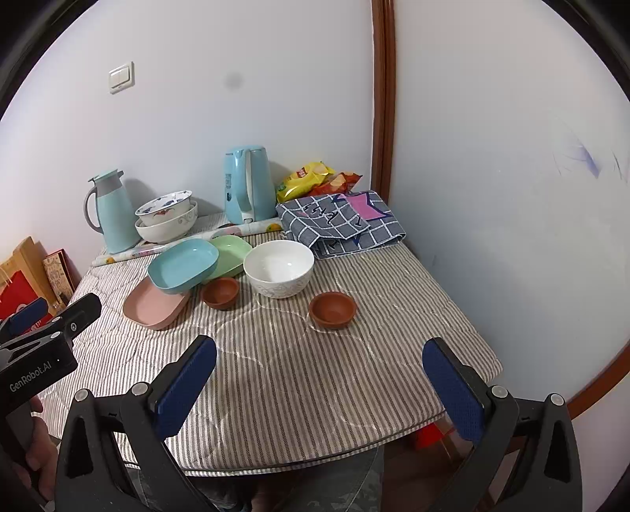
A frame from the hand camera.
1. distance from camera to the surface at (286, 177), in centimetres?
The distance from the camera to the surface at (286, 177) is 72.4 centimetres.
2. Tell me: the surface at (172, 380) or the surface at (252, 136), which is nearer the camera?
Between the surface at (172, 380) and the surface at (252, 136), the one more in the foreground is the surface at (172, 380).
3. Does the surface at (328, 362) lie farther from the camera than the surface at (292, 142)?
no
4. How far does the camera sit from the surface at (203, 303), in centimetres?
The surface at (203, 303) appears at a camera distance of 41.0 centimetres.
